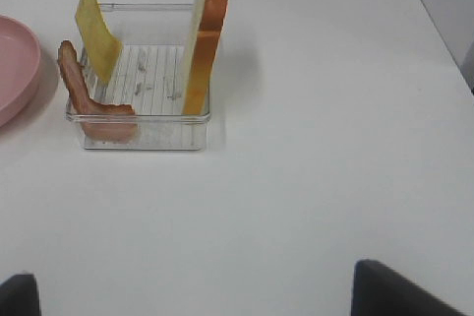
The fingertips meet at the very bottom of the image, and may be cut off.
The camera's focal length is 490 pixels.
The forward distance from the fingertips along the gripper's axis to the pinched strip at (111, 132) is thirty-five centimetres.
The TCP must translate sideways to align with the pinched strip at (111, 132), by seven centimetres left.
